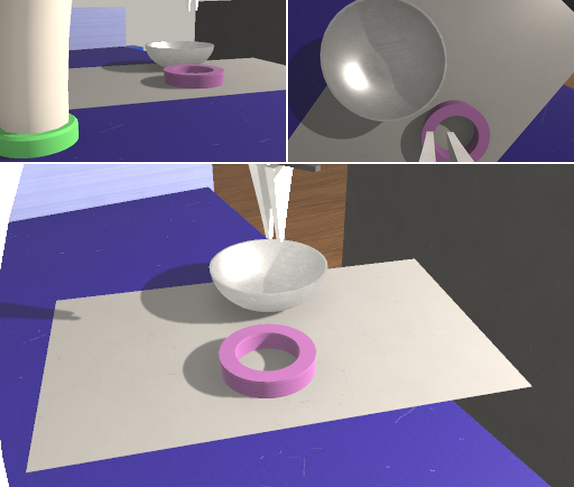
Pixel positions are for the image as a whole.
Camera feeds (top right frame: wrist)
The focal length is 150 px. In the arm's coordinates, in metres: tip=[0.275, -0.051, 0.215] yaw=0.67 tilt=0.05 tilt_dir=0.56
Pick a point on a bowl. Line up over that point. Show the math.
Bowl: pixel (383, 59)
Where the gripper would land: (431, 97)
Offset right in the picture ≈ -0.079 m
Offset up in the picture ≈ 0.063 m
Picture right, in the arm's axes = (cos(yaw), sin(yaw)) = (cos(0.67), sin(0.67)) = (0.784, 0.621)
Picture up, in the arm's axes = (-sin(yaw), cos(yaw)) = (-0.621, 0.784)
Move = offset right × picture right + offset up × picture up = -0.079 × (0.784, 0.621) + 0.063 × (-0.621, 0.784) = (-0.101, 0.000) m
Goal = tip + move = (0.275, -0.051) + (-0.101, 0.000) = (0.174, -0.051) m
Distance to move = √((-0.101)² + 0.000²) = 0.101 m
Lined up already (within 0.02 m)? 0.101 ≥ 0.02, so no
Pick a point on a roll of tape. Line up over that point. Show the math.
Roll of tape: pixel (461, 110)
Where the gripper would land: (431, 97)
Offset right in the picture ≈ 0.048 m
Offset up in the picture ≈ -0.015 m
Picture right, in the arm's axes = (cos(yaw), sin(yaw)) = (cos(0.67), sin(0.67)) = (0.784, 0.621)
Picture up, in the arm's axes = (-sin(yaw), cos(yaw)) = (-0.621, 0.784)
Move = offset right × picture right + offset up × picture up = 0.048 × (0.784, 0.621) + (-0.015) × (-0.621, 0.784) = (0.047, 0.018) m
Goal = tip + move = (0.275, -0.051) + (0.047, 0.018) = (0.322, -0.033) m
Distance to move = √(0.047² + 0.018²) = 0.050 m
Lined up already (within 0.02 m)? 0.050 ≥ 0.02, so no
